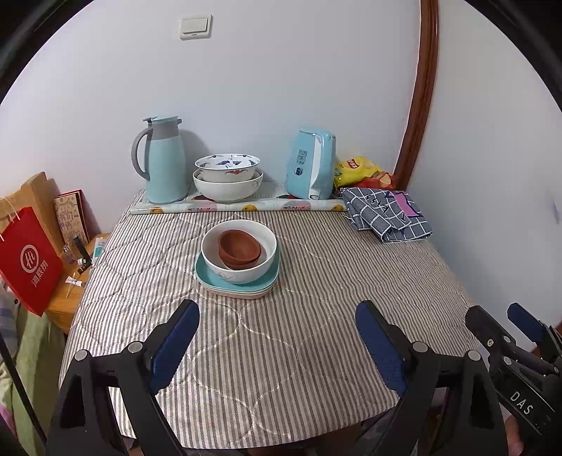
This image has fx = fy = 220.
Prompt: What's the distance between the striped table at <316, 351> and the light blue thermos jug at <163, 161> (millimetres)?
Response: 540 millimetres.

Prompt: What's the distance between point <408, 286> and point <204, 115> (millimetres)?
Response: 704 millimetres.

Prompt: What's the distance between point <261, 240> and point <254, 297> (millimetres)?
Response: 98 millimetres.

